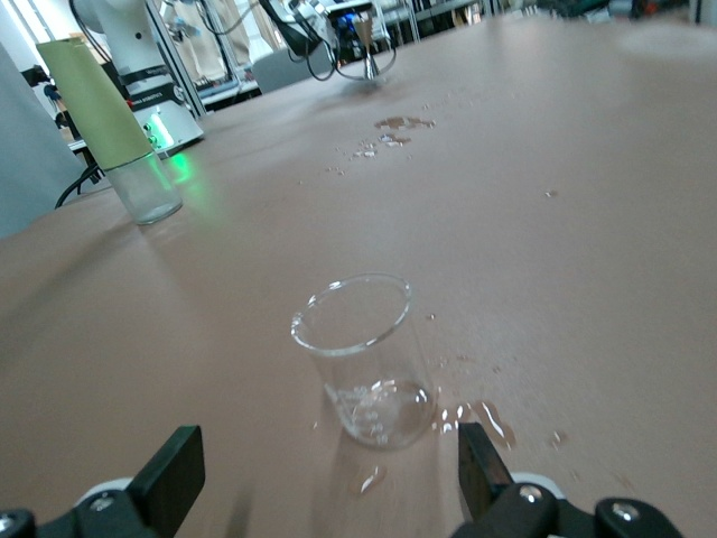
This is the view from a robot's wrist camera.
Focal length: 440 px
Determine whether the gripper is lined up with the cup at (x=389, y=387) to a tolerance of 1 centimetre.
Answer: No.
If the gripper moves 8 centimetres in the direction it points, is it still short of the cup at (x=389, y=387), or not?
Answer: No.
